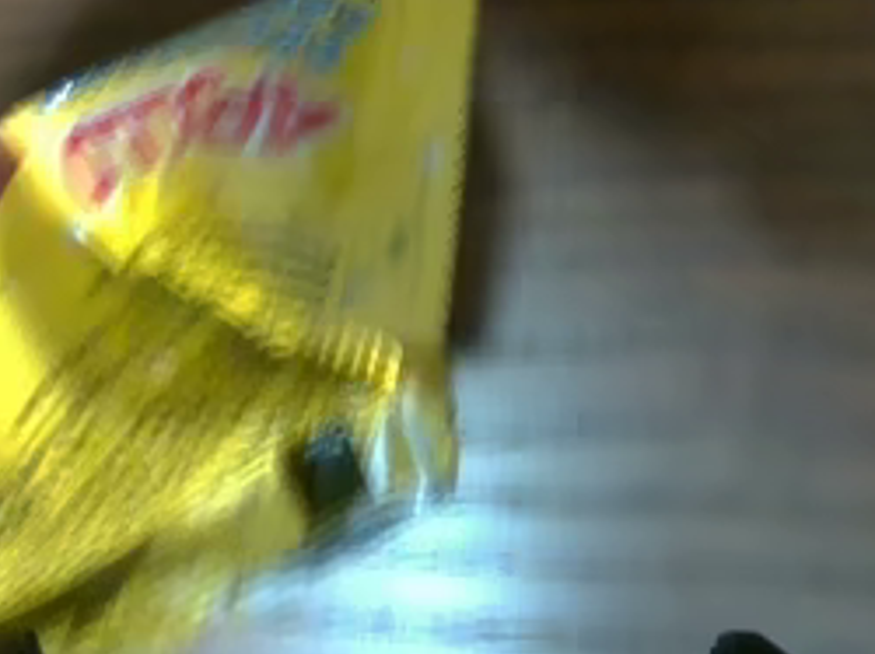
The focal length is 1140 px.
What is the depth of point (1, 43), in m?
0.145
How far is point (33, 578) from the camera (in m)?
0.126
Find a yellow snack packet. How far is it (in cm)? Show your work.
Location: (148, 400)
Edge pixels: (72, 82), (278, 565)
Size in the image = sqrt((278 - 72)^2 + (565 - 82)^2) = 525 px
Actual size ≈ 6.0 cm
Distance = focal length * actual size / size in the image = 1140 * 6.0 / 525 = 13.0 cm
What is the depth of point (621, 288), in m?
0.139
